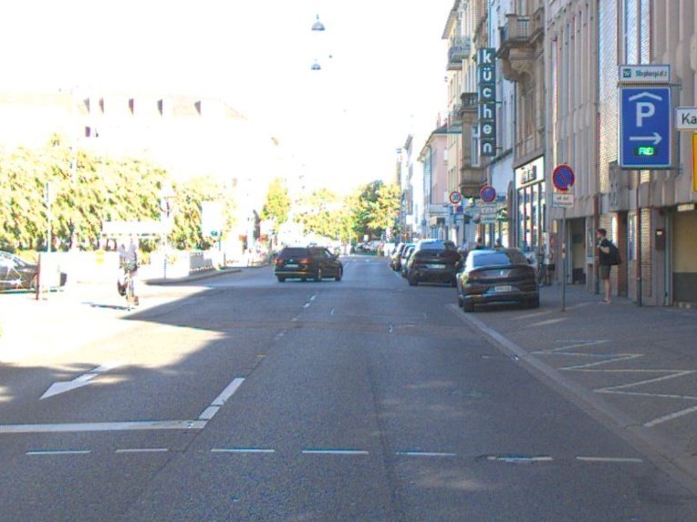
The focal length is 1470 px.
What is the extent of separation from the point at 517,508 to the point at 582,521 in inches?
19.7

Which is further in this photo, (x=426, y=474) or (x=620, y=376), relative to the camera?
(x=620, y=376)

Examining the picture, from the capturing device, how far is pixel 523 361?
20941 millimetres

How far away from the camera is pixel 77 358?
21108 millimetres

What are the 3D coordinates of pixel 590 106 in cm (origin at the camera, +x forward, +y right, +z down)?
(4130, 684, -417)

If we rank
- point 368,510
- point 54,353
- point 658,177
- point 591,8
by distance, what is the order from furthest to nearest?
point 591,8
point 658,177
point 54,353
point 368,510

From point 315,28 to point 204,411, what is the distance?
2962cm

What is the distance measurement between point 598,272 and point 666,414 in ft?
87.7

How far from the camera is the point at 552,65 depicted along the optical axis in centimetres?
5064

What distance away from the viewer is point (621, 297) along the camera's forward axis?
35982mm

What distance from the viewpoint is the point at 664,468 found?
10533 mm

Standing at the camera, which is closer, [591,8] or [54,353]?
[54,353]

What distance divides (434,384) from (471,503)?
7.61 metres

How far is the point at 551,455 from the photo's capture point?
1120 cm

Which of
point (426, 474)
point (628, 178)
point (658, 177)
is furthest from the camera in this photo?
point (628, 178)

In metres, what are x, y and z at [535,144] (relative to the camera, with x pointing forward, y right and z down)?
(54.88, 6.99, -4.17)

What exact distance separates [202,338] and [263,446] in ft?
43.6

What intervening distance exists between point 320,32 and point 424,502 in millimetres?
34307

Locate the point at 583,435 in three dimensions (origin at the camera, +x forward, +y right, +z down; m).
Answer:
(12.43, 1.99, 1.41)

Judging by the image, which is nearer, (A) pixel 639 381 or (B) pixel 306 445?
(B) pixel 306 445

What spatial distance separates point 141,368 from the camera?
18.9 metres

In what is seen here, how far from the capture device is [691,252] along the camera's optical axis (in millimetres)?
33520

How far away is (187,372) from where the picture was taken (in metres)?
18.2
